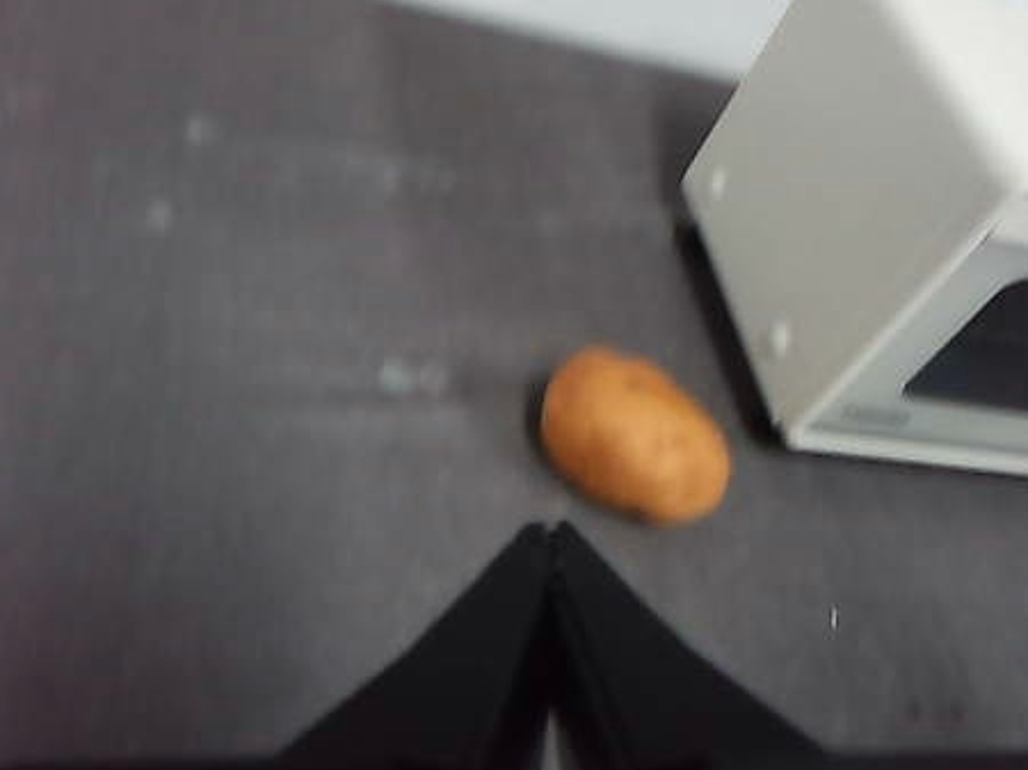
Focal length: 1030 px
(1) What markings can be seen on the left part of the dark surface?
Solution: It has faint pale spots and smudges.
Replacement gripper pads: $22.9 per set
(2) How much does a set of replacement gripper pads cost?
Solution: $22.9 per set
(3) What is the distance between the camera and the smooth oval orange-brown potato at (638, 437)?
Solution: 45.3 cm.
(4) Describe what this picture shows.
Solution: A robot gripper's dark jaws point toward an oval orange-brown potato on a dark grey surface, with part of a pale boxy object at the right.
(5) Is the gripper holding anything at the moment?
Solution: No, its jaws look closed with nothing held between them.
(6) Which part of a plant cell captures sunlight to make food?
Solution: The chloroplast captures sunlight to make food.
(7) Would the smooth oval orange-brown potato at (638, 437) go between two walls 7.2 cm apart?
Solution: No.
